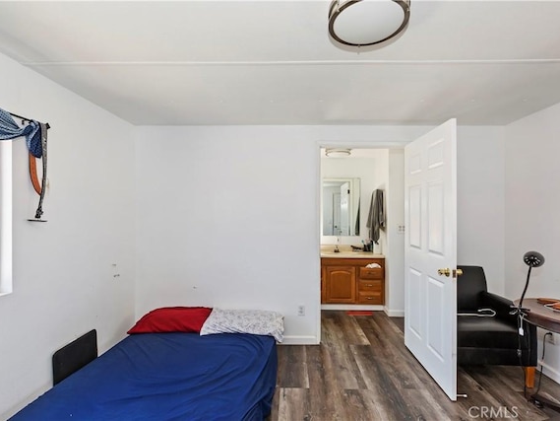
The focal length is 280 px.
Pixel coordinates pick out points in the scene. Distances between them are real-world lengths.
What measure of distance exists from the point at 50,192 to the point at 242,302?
6.79 ft

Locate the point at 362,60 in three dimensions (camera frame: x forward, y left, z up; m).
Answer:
(1.80, -0.54, 0.97)

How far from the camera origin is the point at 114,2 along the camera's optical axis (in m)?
1.35

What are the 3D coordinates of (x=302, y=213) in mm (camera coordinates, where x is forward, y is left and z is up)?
(3224, -264, -35)

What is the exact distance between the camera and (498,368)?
264 centimetres

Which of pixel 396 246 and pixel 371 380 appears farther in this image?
pixel 396 246

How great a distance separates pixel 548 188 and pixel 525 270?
87 cm

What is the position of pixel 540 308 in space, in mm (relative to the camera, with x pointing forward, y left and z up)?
(2064, -1959, -731)

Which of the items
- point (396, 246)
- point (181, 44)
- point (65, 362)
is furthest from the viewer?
point (396, 246)

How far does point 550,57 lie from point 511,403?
8.20 feet

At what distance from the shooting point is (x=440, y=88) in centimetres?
219

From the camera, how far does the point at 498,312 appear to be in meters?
2.62

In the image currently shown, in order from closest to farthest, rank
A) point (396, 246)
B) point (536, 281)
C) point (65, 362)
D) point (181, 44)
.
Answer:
point (181, 44) → point (65, 362) → point (536, 281) → point (396, 246)

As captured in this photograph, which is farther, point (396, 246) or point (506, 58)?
point (396, 246)

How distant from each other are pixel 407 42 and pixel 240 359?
252cm

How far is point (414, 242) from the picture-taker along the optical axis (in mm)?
2853

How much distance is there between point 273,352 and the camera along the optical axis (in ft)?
8.19

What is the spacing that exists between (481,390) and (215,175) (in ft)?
10.6

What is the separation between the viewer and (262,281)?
10.6 feet

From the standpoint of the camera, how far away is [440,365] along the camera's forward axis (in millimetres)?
2330

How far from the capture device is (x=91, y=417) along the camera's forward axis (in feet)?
5.41

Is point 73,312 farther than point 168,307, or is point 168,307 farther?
point 168,307

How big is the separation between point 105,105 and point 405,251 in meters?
3.39
